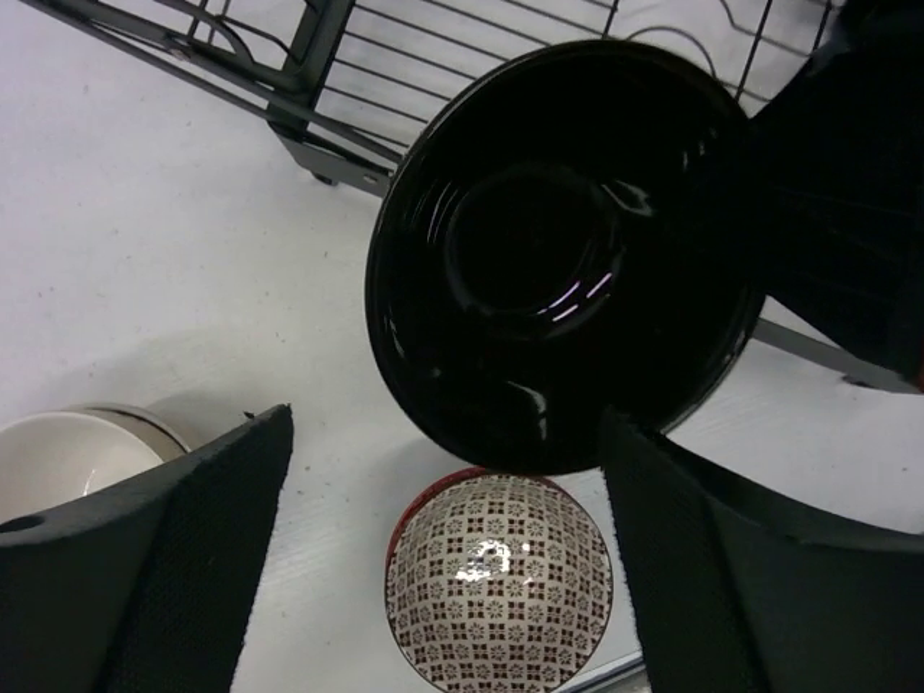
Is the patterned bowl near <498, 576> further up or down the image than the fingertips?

down

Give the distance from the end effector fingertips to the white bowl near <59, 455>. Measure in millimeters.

263 mm

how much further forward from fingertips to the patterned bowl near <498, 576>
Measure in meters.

0.018 m

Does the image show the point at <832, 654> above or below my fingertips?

below

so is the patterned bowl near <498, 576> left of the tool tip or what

no

